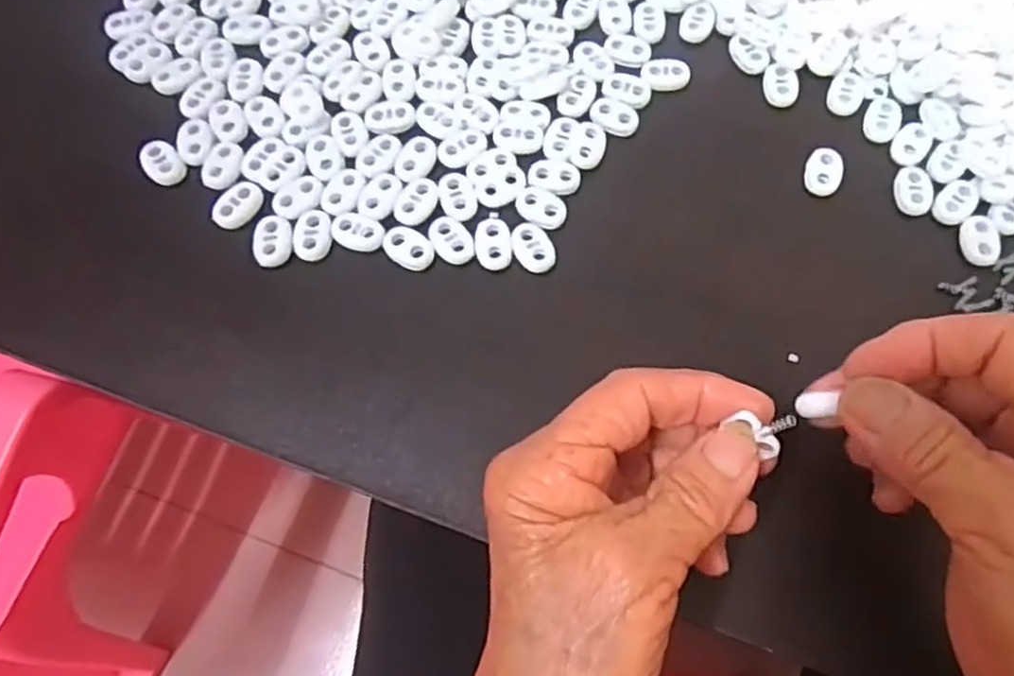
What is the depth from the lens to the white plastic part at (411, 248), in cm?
29.5
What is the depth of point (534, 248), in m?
0.294
